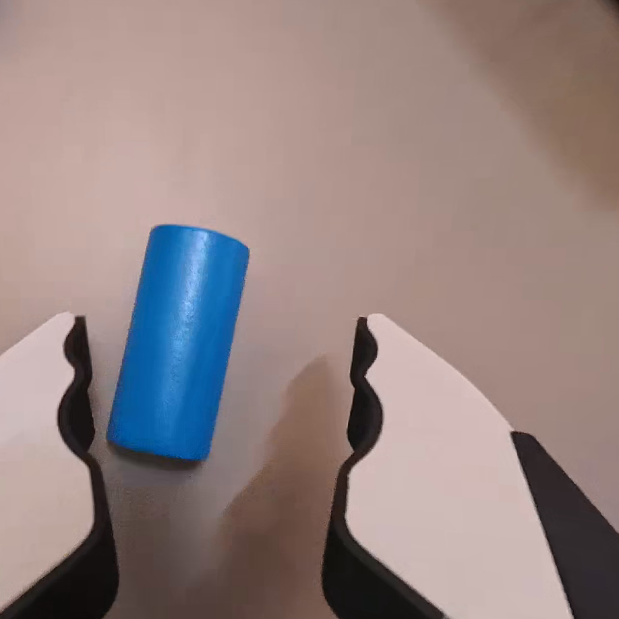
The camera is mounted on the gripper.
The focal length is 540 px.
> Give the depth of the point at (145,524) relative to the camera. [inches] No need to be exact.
6 inches
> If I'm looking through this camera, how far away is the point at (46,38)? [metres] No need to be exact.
0.16 metres
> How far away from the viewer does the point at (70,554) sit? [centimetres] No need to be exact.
6 centimetres
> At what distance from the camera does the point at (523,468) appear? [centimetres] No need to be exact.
9 centimetres
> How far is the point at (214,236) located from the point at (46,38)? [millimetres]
85 millimetres
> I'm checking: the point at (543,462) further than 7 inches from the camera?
no
